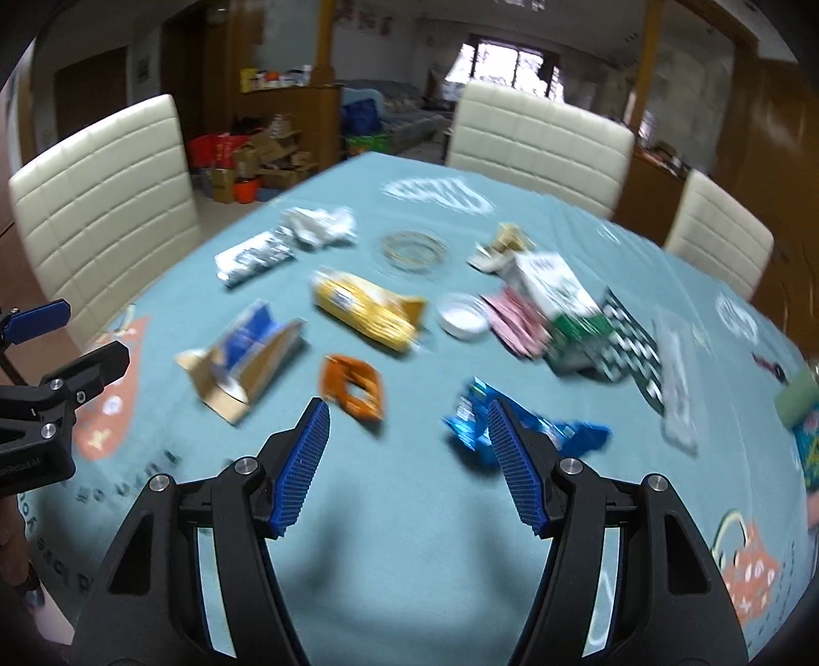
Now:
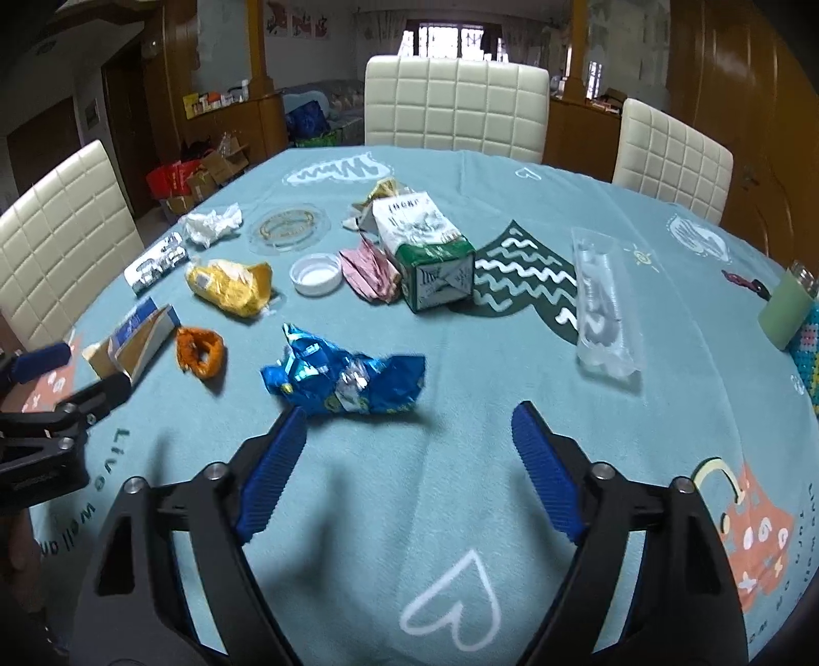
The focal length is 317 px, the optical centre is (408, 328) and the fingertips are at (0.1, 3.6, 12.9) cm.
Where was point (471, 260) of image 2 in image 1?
[609, 337]
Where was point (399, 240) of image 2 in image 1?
[555, 306]
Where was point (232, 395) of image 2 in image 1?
[399, 440]
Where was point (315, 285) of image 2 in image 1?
[465, 329]
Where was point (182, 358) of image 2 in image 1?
[328, 389]
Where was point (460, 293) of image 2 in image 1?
[590, 361]
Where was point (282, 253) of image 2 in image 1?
[415, 281]
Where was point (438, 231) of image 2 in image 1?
[578, 301]
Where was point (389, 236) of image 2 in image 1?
[544, 298]
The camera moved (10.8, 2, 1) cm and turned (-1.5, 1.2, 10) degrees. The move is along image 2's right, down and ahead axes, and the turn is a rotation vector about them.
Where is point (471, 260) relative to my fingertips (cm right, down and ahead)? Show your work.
Match in image 1: (609, 337)
Lens distortion: too large to triangulate
Depth by eye ~ 19.9 cm
Right of the camera ~ 4.1 cm
Down from the camera ~ -4.4 cm
From the fingertips = (right, down, depth) - fingertips = (4.1, -4.4, 19.9) - (0.1, 3.6, 12.9) = (4.0, -8.0, 7.0) cm
Would the fingertips close on that exact spot? no
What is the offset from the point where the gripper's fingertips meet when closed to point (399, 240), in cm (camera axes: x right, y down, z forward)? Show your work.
Match in image 1: (555, 306)
Lens distortion: too large to triangulate
Depth by eye ~ 21.1 cm
Right of the camera = (x - centre x) * depth / focal length = (399 - 408) * 21.1 / 317 = -0.6 cm
Down from the camera = (y - centre y) * depth / focal length = (240 - 328) * 21.1 / 317 = -5.9 cm
From the fingertips = (right, down, depth) - fingertips = (-0.6, -5.9, 21.1) - (0.1, 3.6, 12.9) = (-0.7, -9.5, 8.2) cm
Would the fingertips close on that exact spot? no
